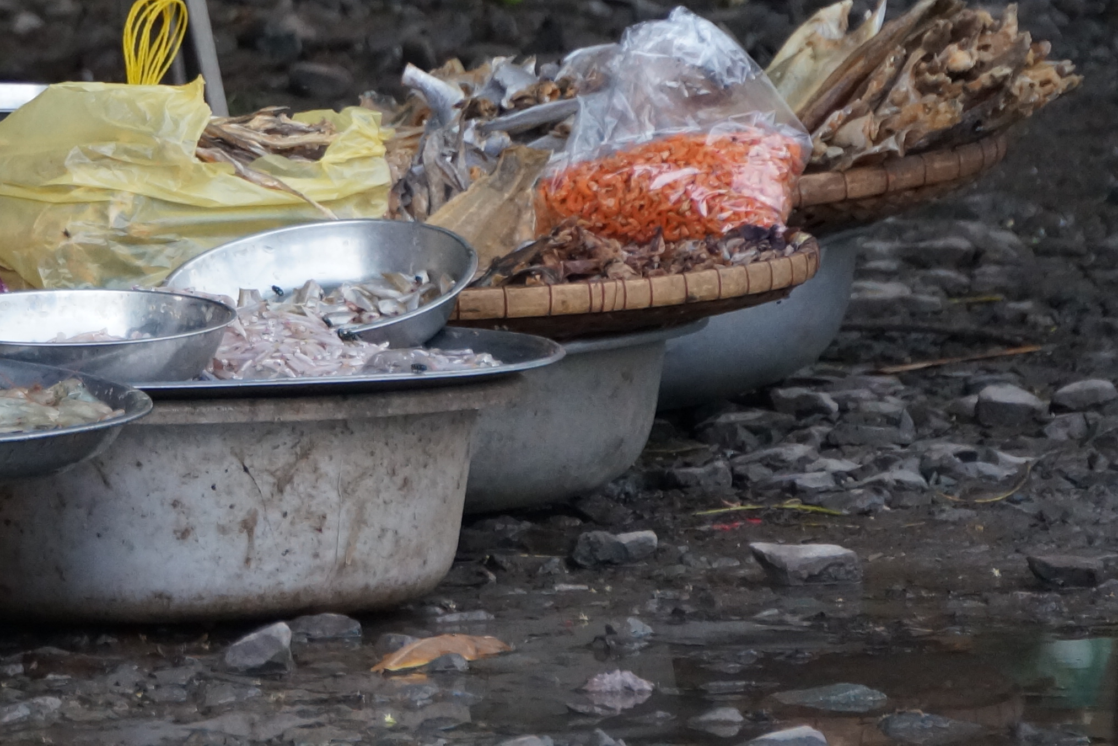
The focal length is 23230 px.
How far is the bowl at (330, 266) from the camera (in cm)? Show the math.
Edge pixels: (173, 272), (449, 318)
True size ≈ 17.7 cm
Size in pixels = √((449 - 173)² + (318 - 272)²) = 280 px
Distance from the camera = focal length × true size / size in pixels = 23230 × 17.7 / 280 = 1468.5 cm
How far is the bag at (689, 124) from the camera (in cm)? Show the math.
Edge pixels: (551, 168), (802, 168)
True size ≈ 16.4 cm
Size in pixels = 802 - 551 = 251 px
Distance from the camera = focal length × true size / size in pixels = 23230 × 16.4 / 251 = 1517.8 cm
